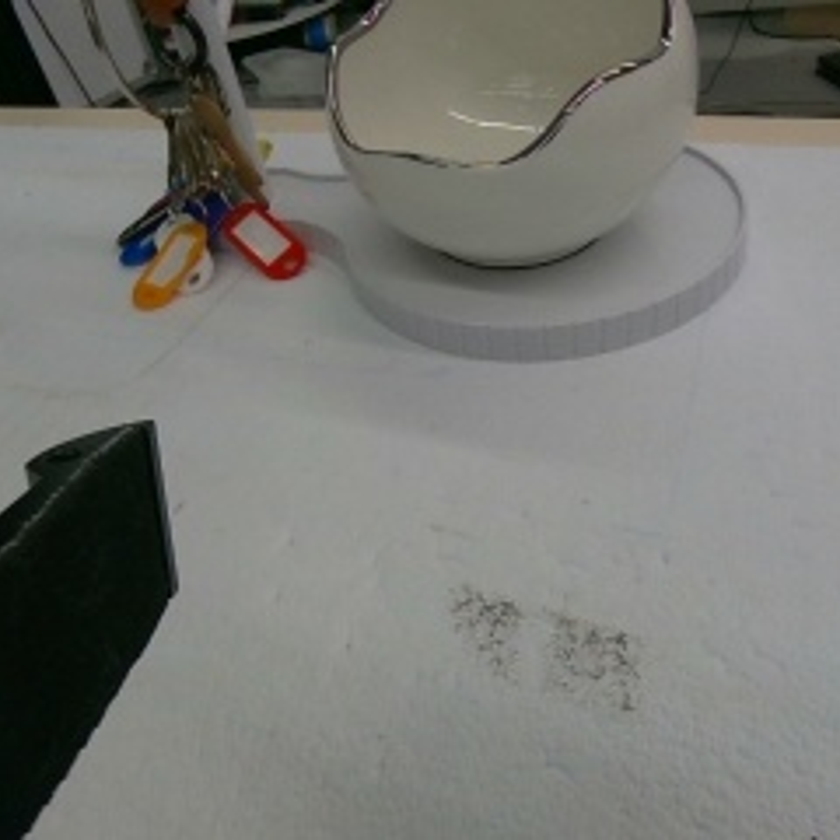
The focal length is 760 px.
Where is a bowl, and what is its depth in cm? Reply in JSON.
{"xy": [512, 103], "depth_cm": 32.3}
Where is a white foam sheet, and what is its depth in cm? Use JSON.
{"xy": [537, 624], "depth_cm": 19.6}
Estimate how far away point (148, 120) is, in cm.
51.6
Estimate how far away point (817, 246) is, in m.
0.304
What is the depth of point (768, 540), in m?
0.206
